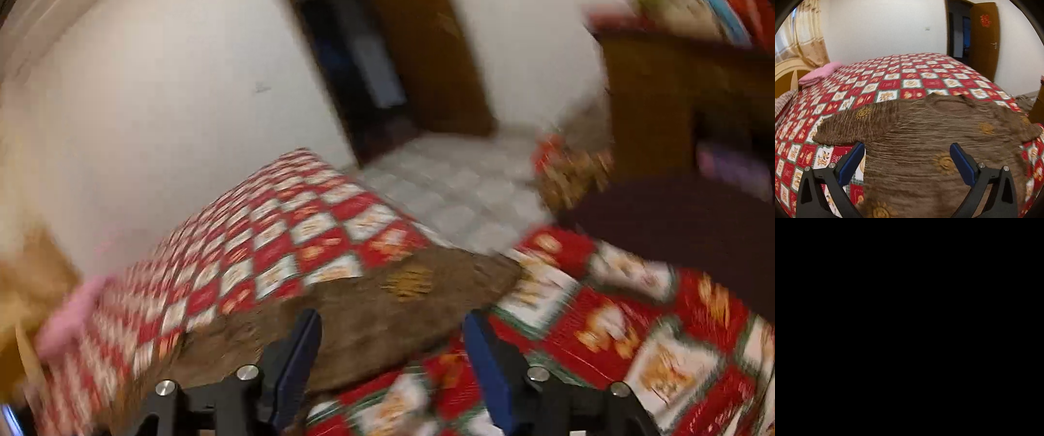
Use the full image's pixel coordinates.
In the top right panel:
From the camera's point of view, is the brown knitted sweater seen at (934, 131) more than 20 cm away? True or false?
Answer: True.
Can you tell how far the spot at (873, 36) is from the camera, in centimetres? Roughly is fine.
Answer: ~152 cm.
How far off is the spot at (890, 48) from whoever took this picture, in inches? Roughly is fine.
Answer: ~68 in.
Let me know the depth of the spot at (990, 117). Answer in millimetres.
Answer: ~237 mm.
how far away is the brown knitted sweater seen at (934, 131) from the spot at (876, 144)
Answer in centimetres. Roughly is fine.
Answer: ~14 cm.
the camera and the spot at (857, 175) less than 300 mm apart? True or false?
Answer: True.
